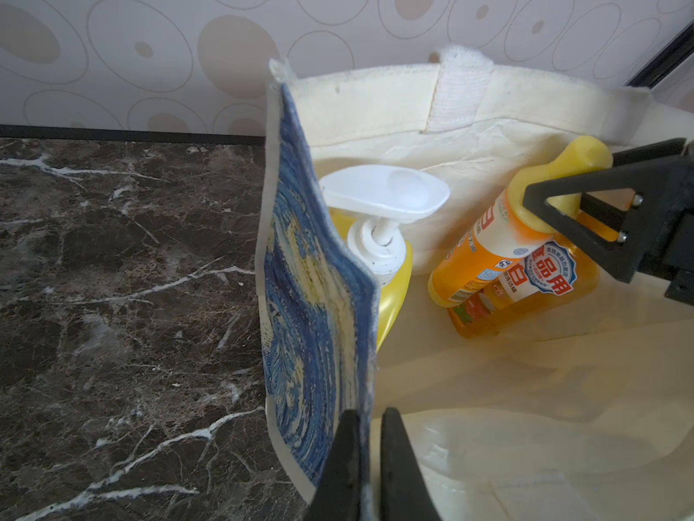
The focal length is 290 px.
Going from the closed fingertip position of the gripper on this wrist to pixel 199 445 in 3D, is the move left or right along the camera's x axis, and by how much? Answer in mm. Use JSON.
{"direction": "left", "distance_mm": 154}

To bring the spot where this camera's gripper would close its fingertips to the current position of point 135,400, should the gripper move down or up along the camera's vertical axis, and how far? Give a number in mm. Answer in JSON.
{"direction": "down", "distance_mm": 82}

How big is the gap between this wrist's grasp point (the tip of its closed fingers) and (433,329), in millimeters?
338

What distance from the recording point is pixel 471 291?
0.314 meters

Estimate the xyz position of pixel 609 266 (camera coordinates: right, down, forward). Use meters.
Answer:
(0.164, 0.003, 0.169)

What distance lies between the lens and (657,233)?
145 mm

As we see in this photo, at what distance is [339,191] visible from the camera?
0.112 metres

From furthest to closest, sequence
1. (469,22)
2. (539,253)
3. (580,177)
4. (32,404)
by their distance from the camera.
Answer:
(469,22) > (32,404) > (539,253) > (580,177)

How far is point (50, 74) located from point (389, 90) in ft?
1.567

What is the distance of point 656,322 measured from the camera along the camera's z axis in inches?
9.59

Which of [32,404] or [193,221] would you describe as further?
[193,221]

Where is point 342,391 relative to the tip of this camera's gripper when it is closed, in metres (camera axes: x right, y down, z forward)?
(-0.009, -0.011, -0.002)

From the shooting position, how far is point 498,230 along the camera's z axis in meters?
0.230

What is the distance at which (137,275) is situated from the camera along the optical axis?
36.2 centimetres

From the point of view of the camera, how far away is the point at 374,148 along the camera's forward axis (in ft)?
0.495

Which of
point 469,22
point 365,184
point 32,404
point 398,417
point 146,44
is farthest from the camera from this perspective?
point 469,22

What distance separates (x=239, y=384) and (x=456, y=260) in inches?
10.59

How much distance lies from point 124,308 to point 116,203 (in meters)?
0.133

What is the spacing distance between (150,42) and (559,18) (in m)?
0.591

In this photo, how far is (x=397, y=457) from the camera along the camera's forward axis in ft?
0.234

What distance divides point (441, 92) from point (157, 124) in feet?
1.551

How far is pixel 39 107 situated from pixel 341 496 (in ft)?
1.909

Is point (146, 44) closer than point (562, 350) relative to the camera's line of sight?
No

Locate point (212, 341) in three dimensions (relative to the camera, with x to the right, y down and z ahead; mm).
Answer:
(-152, 87, 348)

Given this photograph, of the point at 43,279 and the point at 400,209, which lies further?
the point at 43,279

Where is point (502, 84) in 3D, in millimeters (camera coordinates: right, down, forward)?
(89, -93, 159)

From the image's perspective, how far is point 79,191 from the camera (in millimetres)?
388
